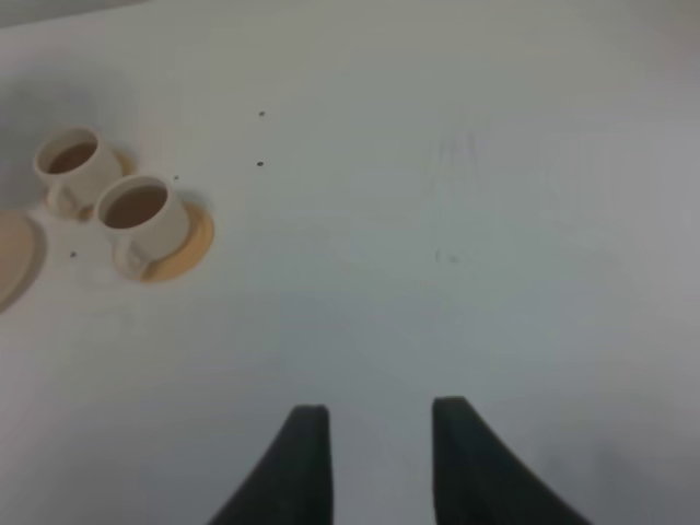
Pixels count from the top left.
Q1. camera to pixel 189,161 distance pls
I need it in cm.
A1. Roughly 55.4 centimeters from the viewpoint.

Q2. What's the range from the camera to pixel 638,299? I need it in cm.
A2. It's about 40.9 centimeters away.

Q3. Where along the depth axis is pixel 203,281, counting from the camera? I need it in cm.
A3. The camera is 47.1 centimeters from pixel 203,281.

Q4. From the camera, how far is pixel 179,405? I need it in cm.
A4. Around 41.3 centimeters.

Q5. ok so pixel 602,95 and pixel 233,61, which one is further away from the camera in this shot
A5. Pixel 233,61 is farther.

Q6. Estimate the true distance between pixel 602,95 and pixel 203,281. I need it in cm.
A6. approx 34.1 centimeters

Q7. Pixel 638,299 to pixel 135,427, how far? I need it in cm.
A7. The distance is about 36.6 centimeters.

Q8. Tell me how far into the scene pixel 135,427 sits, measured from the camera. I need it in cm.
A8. Roughly 11.3 centimeters from the viewpoint.

